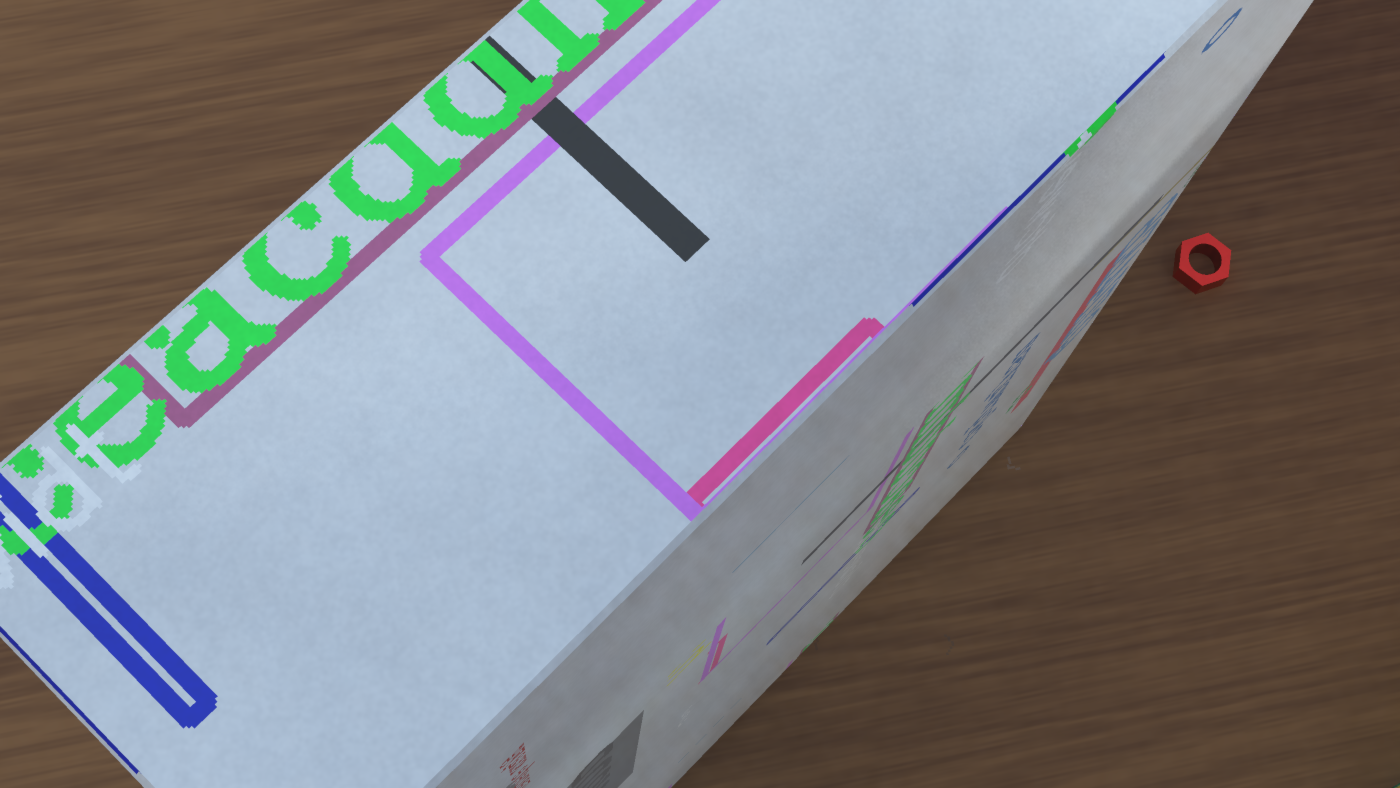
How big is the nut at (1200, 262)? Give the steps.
Physical size ≈ 1.4 cm
Edges: (1179, 246), (1224, 281)
Size in the image = √((1224 − 1179)² + (281 − 246)²) = 57 px
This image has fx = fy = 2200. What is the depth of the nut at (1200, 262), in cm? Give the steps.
Depth = focal length × physical size / size in the image = 2200 × 1.4 / 57 = 54.0 cm
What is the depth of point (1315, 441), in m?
0.558
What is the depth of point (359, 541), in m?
0.229
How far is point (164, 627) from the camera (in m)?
0.225
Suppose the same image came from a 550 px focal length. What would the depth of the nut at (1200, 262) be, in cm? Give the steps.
Depth = focal length × physical size / size in the image = 550 × 1.4 / 57 = 13.5 cm
